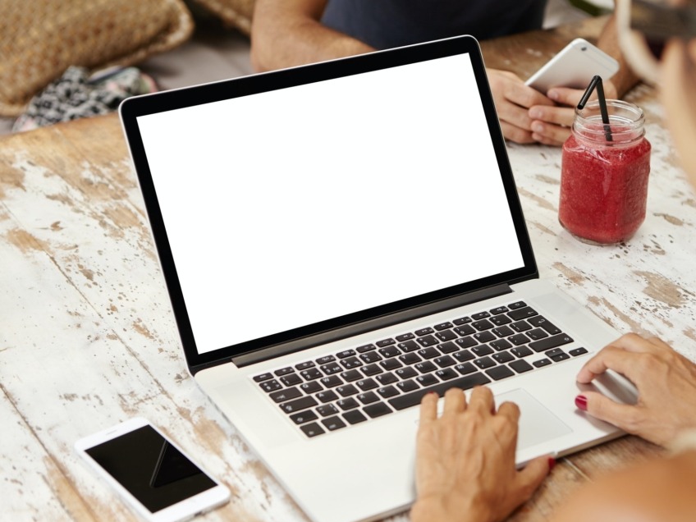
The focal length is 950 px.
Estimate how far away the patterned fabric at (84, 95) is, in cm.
206.1
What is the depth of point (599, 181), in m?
1.108
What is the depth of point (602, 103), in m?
1.088
